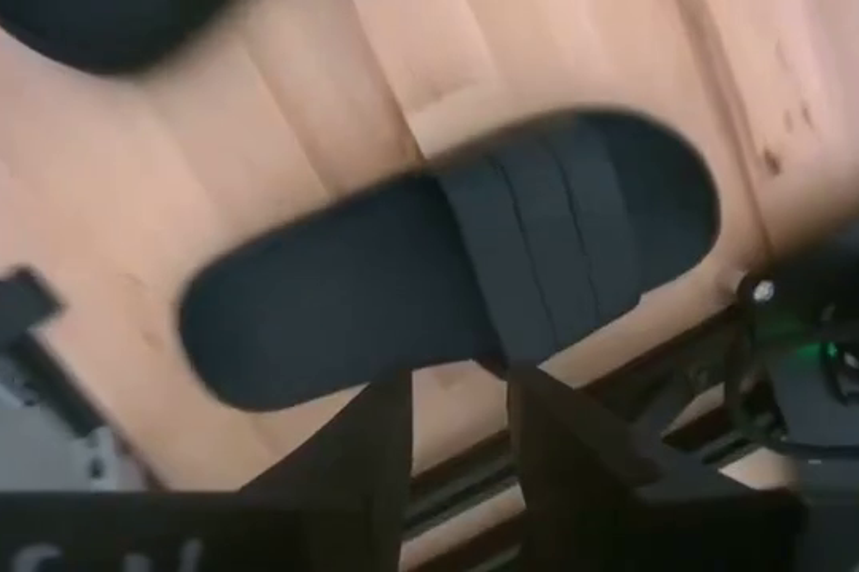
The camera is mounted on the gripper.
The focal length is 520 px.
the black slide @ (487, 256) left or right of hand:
Right
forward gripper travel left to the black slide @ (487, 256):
4.1 in
